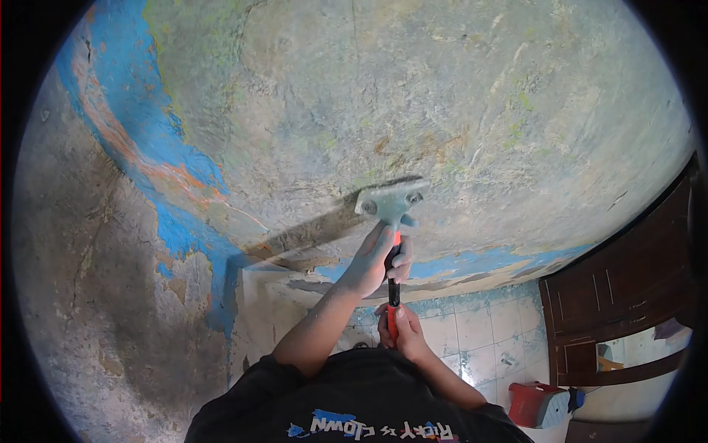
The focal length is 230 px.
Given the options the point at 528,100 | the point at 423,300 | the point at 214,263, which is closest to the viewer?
the point at 528,100

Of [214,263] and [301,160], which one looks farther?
[214,263]

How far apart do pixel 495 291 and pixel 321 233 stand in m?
1.696

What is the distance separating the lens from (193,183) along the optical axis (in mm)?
254

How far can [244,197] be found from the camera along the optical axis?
0.988 ft

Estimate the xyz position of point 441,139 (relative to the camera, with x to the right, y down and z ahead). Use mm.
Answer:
(92, -100, 226)

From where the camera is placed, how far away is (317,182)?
28.6 centimetres

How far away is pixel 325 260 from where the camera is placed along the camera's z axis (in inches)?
22.63

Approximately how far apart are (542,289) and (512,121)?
2088 millimetres

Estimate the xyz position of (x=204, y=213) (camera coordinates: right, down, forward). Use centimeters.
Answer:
(-27.0, -2.9, 32.9)

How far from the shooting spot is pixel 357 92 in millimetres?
173

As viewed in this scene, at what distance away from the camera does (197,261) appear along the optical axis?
0.402 meters

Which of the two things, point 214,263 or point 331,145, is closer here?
point 331,145

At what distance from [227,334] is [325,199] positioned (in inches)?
18.07

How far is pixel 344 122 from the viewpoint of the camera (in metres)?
0.203

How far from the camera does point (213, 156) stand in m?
0.218

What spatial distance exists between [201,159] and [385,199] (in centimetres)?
24.4

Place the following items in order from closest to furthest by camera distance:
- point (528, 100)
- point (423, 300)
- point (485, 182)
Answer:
point (528, 100), point (485, 182), point (423, 300)

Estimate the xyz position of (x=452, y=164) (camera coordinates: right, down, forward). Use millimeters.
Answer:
(119, -83, 264)

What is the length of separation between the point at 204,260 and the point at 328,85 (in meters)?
0.465

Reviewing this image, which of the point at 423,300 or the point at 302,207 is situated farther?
the point at 423,300

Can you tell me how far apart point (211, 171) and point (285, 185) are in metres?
0.103

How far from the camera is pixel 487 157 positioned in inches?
9.93
